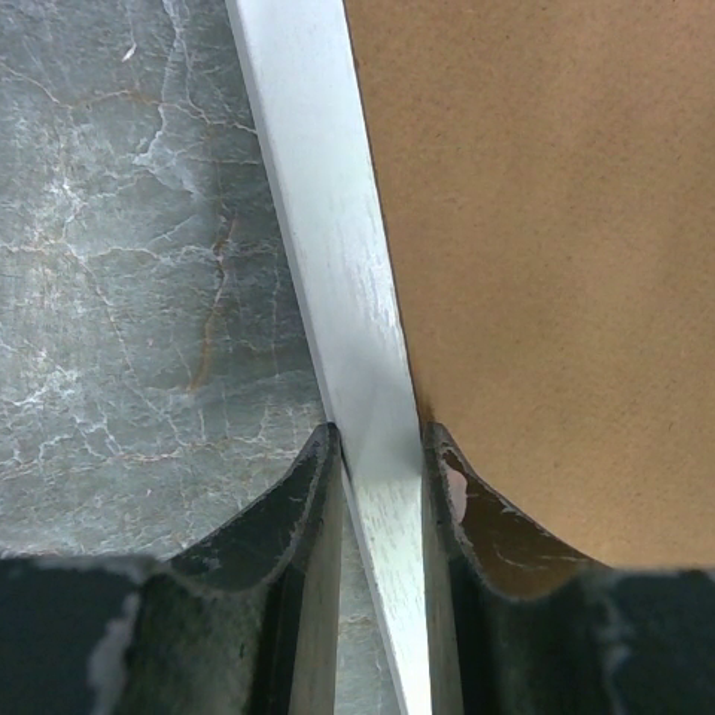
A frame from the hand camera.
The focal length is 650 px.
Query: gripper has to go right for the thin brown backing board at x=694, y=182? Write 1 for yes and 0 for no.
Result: 1
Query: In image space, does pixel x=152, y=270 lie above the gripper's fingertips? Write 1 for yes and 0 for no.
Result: 1
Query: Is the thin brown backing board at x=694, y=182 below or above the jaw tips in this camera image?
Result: Above
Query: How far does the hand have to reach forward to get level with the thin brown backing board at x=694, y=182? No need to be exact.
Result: About 0.05 meters
